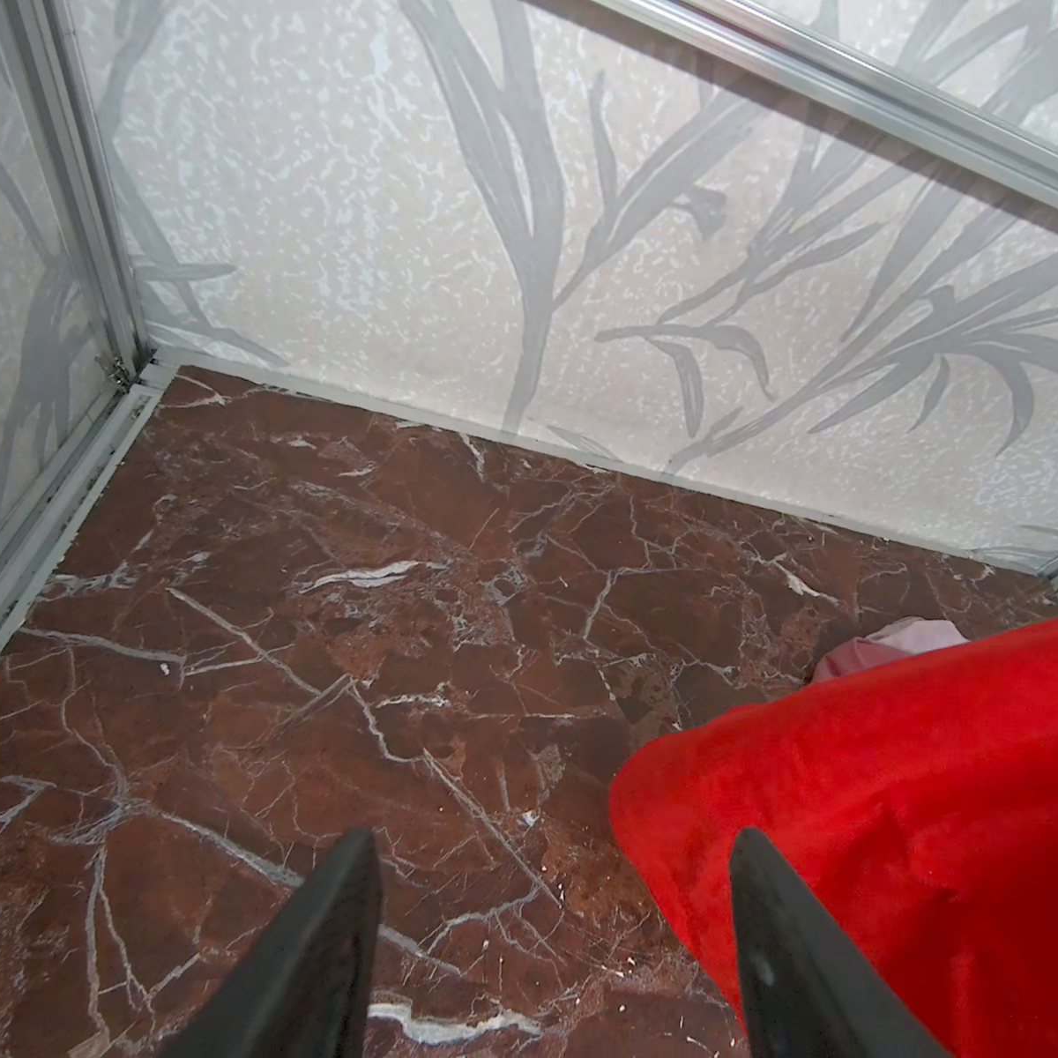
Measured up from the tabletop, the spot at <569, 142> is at 277 mm.
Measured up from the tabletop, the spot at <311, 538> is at 0 mm.
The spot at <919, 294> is 261 mm above the tabletop.
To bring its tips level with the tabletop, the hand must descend 356 mm.
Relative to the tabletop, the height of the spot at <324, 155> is 209 mm.
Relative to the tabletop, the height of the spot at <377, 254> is 140 mm.
